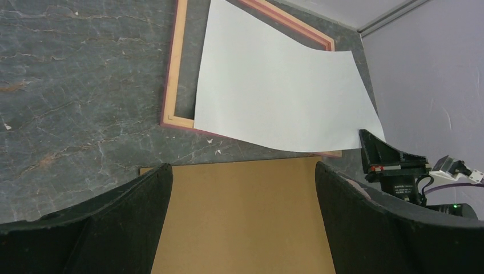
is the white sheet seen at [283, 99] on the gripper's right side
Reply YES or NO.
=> YES.
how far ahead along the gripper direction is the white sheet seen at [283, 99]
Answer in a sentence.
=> Only counting the approach direction, the white sheet seen at [283, 99] is forward of the fingertip plane by 33.5 cm.
